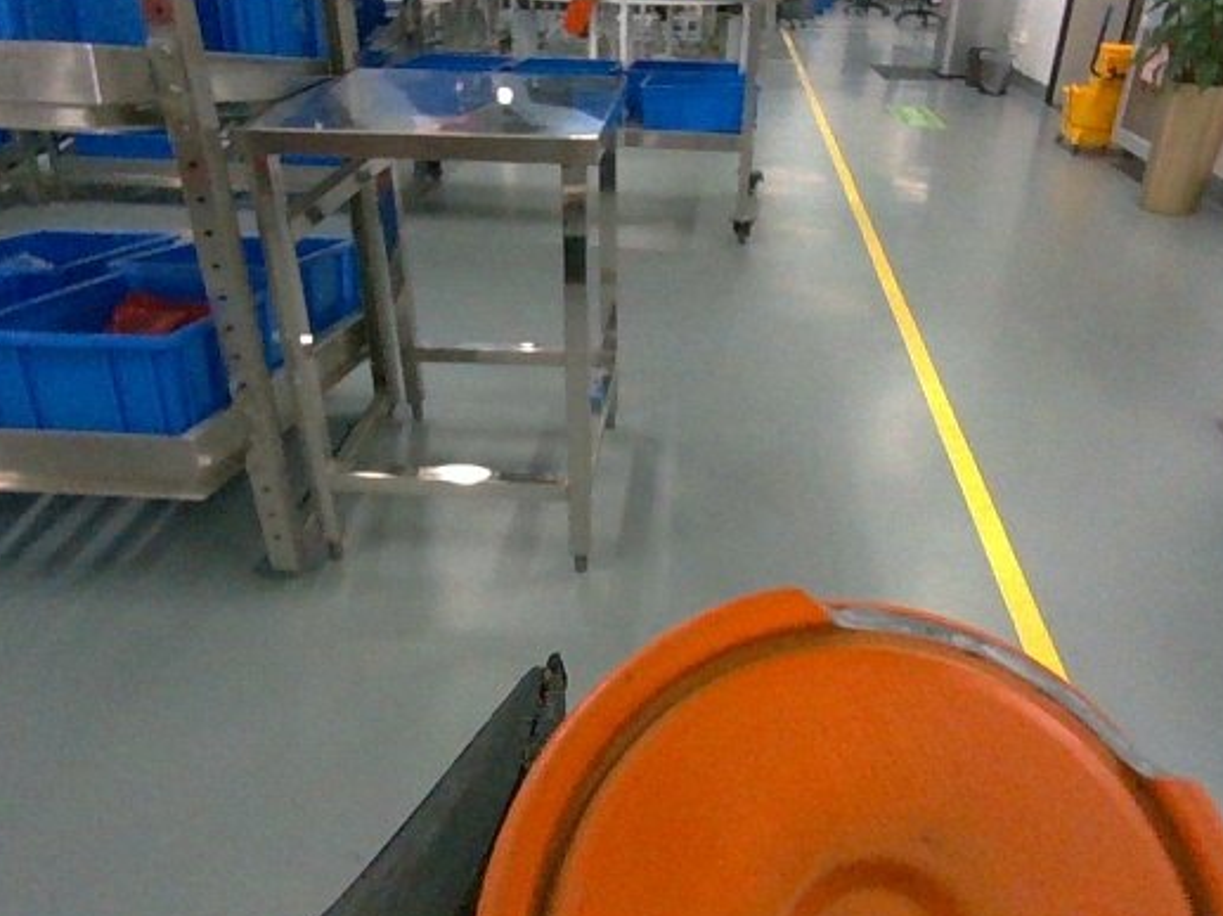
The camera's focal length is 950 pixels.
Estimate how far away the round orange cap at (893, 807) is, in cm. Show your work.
Real size ≈ 5.3 cm
Edge pixels: (512, 807), (1217, 807)
Apparent size = 1217 - 512 = 705 px
Depth = focal length × real size / apparent size = 950 × 5.3 / 705 = 7.1 cm
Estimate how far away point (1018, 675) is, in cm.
7.6
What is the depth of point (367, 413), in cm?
220.0
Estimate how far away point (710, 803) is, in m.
0.07
